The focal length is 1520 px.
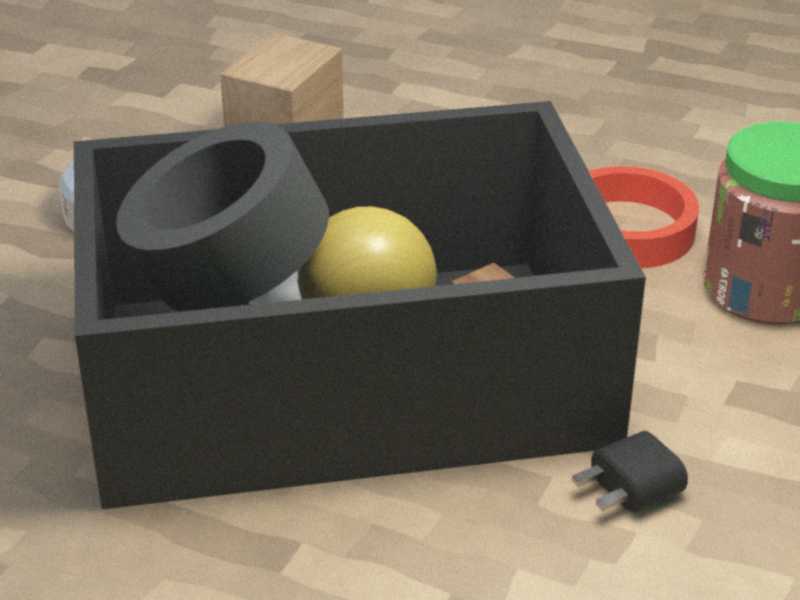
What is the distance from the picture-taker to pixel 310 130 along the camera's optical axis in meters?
0.94

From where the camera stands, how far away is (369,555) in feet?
2.65

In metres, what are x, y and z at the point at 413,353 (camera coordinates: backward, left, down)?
(-0.810, -0.007, 0.029)

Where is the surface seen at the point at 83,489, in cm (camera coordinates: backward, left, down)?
(-84.8, 17.7, 10.6)

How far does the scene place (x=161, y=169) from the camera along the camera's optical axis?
2.840ft

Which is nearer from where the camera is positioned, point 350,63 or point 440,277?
point 440,277

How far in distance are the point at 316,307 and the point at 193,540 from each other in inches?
5.75

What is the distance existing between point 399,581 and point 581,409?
0.15 metres

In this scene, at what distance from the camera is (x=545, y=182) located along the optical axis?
3.136 feet

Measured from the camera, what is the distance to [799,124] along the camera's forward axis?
3.175 feet

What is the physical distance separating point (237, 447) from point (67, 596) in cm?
11.9

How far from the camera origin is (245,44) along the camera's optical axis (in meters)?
1.30

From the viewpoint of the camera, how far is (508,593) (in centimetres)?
78.5

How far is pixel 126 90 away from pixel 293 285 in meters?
0.39

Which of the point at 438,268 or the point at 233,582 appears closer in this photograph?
the point at 233,582

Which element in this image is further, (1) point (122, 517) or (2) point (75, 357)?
(2) point (75, 357)

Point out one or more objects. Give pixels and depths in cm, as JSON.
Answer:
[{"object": "charger", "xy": [635, 472], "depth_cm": 82.6}]

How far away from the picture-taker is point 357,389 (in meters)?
0.82
